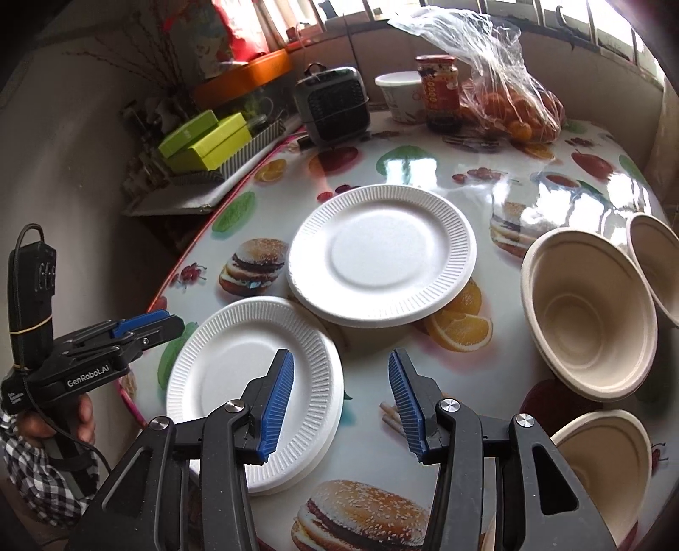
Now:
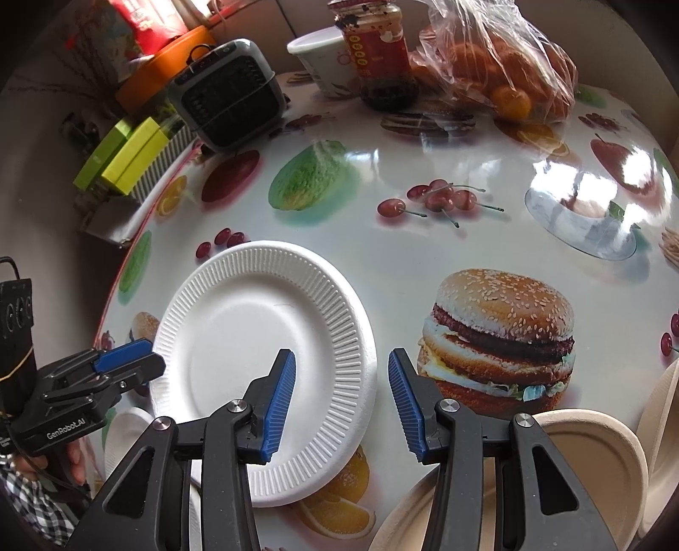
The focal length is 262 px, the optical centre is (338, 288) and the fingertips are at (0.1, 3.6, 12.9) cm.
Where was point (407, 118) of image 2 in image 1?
[457, 138]
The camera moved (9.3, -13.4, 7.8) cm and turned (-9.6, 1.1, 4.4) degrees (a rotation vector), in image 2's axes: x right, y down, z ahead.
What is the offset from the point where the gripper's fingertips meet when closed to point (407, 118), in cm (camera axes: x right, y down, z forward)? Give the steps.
Match in image 1: (457, 138)
Lens distortion: too large to triangulate
Depth by eye: about 21.0 cm
Right of the camera: about 6.7 cm
Down from the camera: about -16.5 cm
Offset = (right, down, depth) - fingertips = (6.7, -16.5, 21.0) - (0.1, 3.6, 12.9) = (6.6, -20.1, 8.1) cm
If I closed now, would that point be between the fingertips? no
